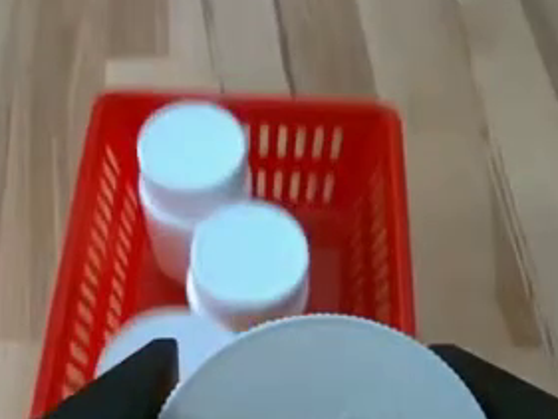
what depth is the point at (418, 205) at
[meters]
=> 0.289 meters
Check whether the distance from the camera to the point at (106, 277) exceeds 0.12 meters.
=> yes
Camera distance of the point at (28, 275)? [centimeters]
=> 26.2 centimeters
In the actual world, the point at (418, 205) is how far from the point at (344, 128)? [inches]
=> 2.5 inches
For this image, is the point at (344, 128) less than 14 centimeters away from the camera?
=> no
